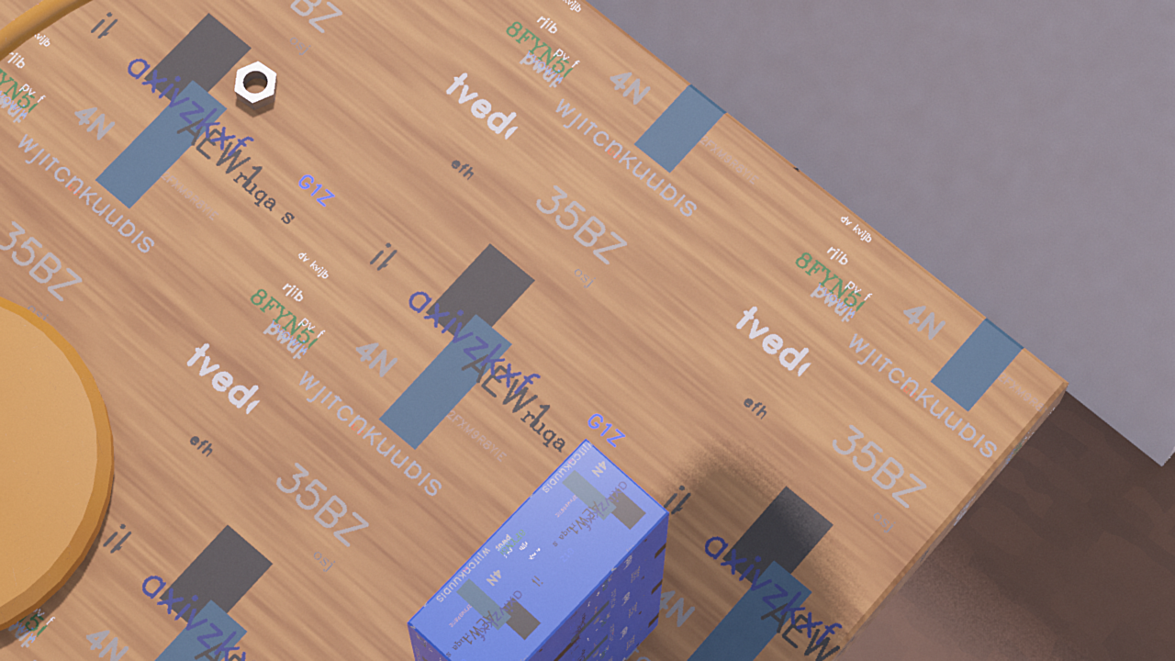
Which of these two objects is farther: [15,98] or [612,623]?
[15,98]

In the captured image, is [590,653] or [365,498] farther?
[365,498]

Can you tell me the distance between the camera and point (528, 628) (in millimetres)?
1074

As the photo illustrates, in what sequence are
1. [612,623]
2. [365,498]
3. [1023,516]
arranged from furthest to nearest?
[1023,516], [365,498], [612,623]

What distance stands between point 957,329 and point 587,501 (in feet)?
0.840

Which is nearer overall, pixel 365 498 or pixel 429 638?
pixel 429 638

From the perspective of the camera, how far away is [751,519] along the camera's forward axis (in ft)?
4.135

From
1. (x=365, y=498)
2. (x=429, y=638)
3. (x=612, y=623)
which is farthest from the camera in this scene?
(x=365, y=498)

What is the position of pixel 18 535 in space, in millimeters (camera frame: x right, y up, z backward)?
(-223, -81, -1239)

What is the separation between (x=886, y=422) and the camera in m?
1.273

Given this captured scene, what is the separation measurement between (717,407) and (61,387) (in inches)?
10.37

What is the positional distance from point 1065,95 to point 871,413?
60.3cm

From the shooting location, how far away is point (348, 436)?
4.170 ft

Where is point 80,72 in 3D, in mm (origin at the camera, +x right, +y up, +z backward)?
(-213, 108, -1322)

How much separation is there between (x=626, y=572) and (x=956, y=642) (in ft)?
3.518

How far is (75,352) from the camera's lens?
4.159 ft

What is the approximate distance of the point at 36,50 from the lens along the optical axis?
1.325 m

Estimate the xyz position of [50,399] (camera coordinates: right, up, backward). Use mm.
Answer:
(-214, -28, -1257)

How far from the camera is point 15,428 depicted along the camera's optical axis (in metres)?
1.253

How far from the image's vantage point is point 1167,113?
1.755 m

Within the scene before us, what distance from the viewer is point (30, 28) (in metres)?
0.935
